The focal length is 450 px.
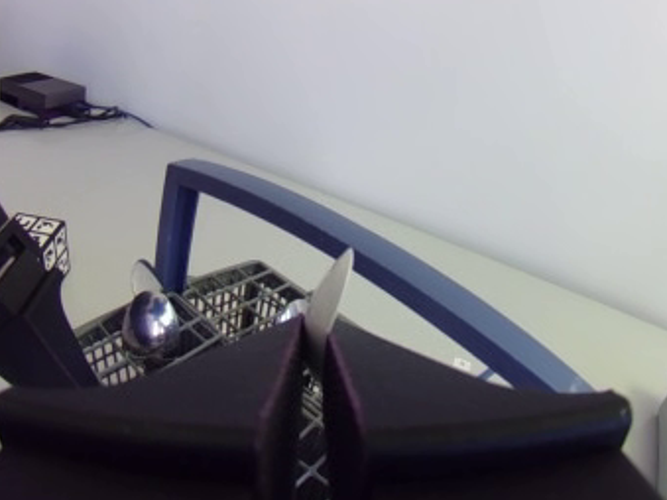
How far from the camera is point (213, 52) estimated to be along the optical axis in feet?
2.37

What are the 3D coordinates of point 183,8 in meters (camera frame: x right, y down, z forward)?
(-0.277, -0.443, 0.709)

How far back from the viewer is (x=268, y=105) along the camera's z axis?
2.367 ft

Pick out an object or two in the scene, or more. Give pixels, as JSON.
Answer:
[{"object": "basket", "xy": [223, 296]}, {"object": "pale utensil", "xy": [337, 280]}]

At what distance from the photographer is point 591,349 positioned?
0.49 m

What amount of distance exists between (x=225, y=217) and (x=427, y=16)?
40.4 cm

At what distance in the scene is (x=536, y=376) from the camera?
12.0 cm

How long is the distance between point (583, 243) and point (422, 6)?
0.42m

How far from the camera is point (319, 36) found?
0.64 meters

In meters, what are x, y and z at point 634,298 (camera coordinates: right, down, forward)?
(0.480, 0.088, 0.597)

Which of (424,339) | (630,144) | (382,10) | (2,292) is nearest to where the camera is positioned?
(2,292)

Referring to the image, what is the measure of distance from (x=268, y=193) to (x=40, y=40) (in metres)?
1.16

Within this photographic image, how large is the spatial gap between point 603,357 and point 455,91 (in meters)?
0.42

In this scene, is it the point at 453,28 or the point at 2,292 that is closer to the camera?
the point at 2,292

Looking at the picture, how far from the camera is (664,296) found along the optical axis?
1.883 ft

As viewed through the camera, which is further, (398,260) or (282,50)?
(282,50)

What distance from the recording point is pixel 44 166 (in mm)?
596

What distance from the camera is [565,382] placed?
11.7 cm
